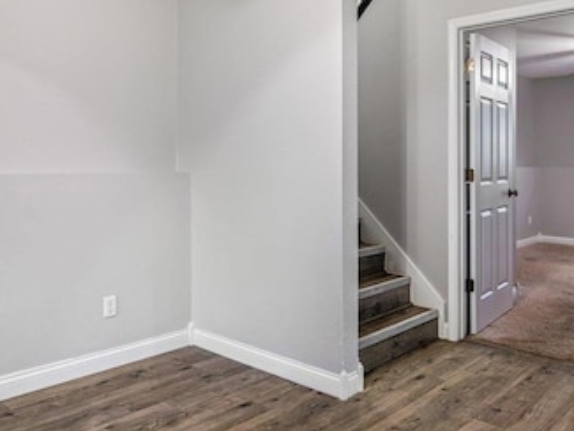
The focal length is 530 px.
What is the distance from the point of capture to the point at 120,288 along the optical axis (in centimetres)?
358

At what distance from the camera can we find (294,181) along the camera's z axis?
3.09 m

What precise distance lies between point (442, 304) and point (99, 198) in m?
2.39

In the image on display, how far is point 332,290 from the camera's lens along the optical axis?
2921 millimetres

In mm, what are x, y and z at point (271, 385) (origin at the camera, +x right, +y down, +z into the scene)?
(-71, 960, 3135)

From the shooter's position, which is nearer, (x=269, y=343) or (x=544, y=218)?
(x=269, y=343)

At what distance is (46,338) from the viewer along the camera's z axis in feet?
10.8

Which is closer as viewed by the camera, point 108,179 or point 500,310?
point 108,179

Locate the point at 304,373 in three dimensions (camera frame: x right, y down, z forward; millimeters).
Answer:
(118, 886, 3092)

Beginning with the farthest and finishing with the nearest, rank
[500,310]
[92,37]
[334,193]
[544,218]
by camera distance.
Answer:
[544,218]
[500,310]
[92,37]
[334,193]

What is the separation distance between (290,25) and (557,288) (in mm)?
3811

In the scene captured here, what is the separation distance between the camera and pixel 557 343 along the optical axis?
139 inches

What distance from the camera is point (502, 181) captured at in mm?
4101

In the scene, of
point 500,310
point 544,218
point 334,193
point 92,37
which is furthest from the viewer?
point 544,218

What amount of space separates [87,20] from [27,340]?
75.3 inches

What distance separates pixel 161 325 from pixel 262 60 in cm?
191

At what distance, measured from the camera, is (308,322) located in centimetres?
308

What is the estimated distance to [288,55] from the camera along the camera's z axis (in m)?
3.04

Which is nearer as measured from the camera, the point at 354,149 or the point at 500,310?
the point at 354,149

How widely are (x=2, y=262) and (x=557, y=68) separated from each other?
278 inches

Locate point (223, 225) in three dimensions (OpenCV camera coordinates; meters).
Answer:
(-0.40, 0.05, 3.61)

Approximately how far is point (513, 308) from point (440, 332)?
3.49ft

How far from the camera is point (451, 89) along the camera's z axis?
3510 millimetres
